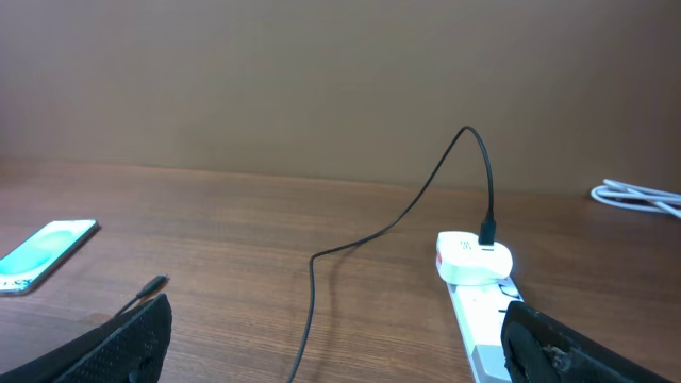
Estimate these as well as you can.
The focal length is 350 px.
Between the point at 394,276 and the point at 522,103, the nearer to the camera turns out to be the point at 394,276.
The direct distance between the point at 258,171 and the point at 529,83 works out to 48.7 centimeters.
The estimated depth of the point at 529,83 from the camera is 52.5 centimeters.
